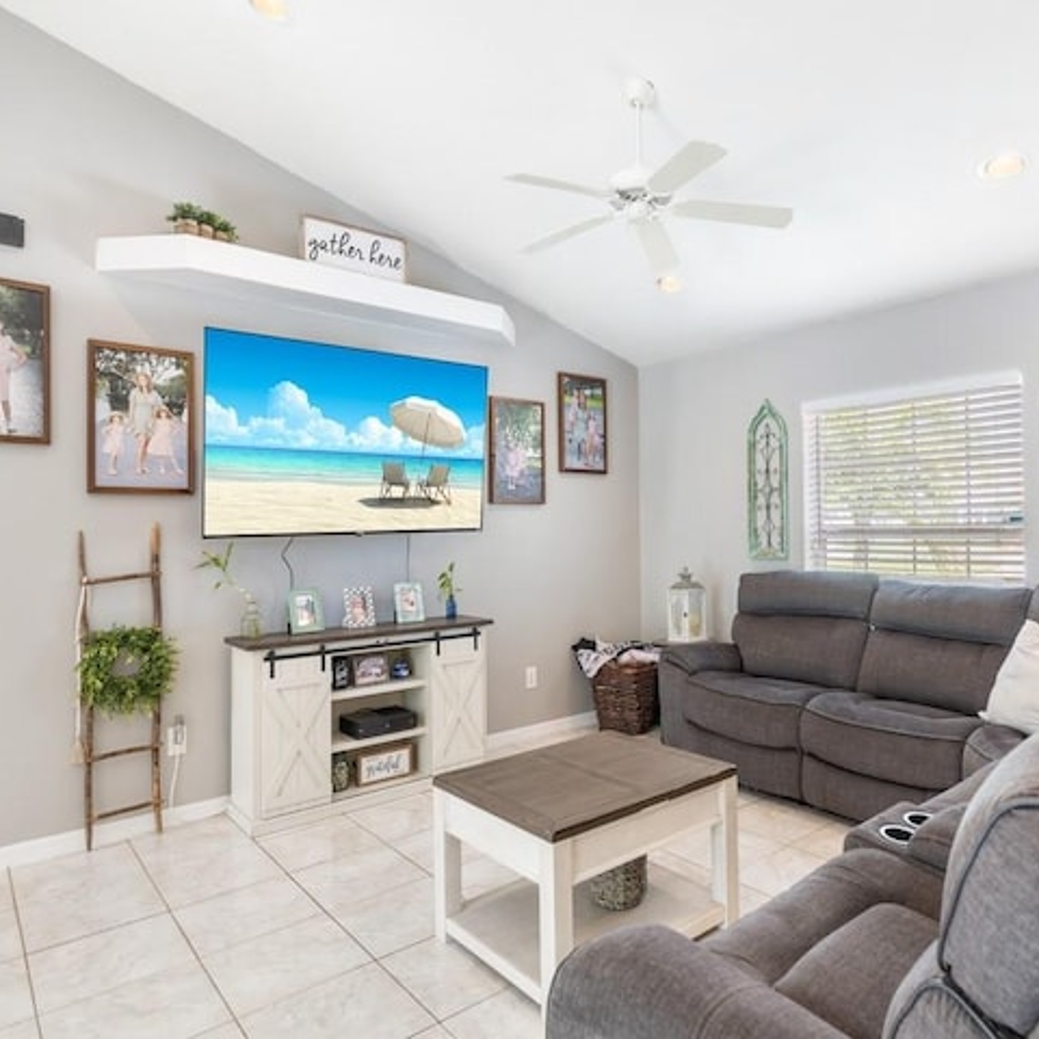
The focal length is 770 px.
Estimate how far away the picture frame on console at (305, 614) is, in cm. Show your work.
Edge pixels: (305, 589), (305, 633)
Actual span ≈ 20.6 cm
Span in pixels = 633 - 589 = 44 px
Distance from the camera = focal length × actual span / span in pixels = 770 × 20.6 / 44 = 360.5 cm
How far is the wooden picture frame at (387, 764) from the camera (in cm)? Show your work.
Edge pixels: (355, 770), (413, 757)
Actual span ≈ 28.9 cm
Span in pixels = √((413 - 355)² + (770 - 757)²) = 59 px
Distance from the camera = focal length × actual span / span in pixels = 770 × 28.9 / 59 = 377.2 cm
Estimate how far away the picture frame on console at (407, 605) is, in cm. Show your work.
Edge pixels: (409, 581), (409, 623)
Actual span ≈ 22.2 cm
Span in pixels = 623 - 581 = 42 px
Distance from the camera = focal length × actual span / span in pixels = 770 × 22.2 / 42 = 407.0 cm
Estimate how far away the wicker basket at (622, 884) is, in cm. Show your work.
Edge pixels: (589, 886), (647, 886)
Actual span ≈ 18.2 cm
Span in pixels = 647 - 589 = 58 px
Distance from the camera = focal length × actual span / span in pixels = 770 × 18.2 / 58 = 241.6 cm
